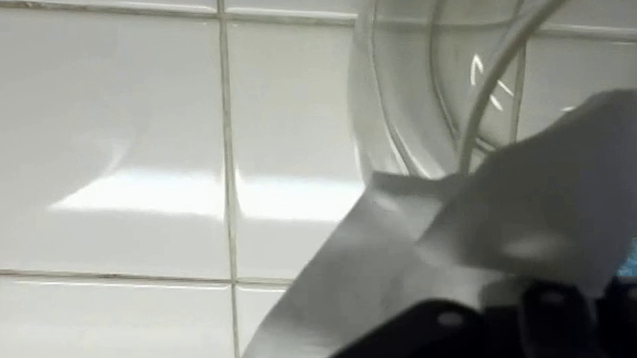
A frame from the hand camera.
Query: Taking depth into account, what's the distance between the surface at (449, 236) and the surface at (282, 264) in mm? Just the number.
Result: 171
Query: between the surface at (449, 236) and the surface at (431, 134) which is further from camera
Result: surface at (431, 134)
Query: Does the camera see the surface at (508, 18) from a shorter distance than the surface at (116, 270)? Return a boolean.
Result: True
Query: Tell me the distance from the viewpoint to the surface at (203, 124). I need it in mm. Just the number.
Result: 295
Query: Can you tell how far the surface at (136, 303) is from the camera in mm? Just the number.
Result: 332
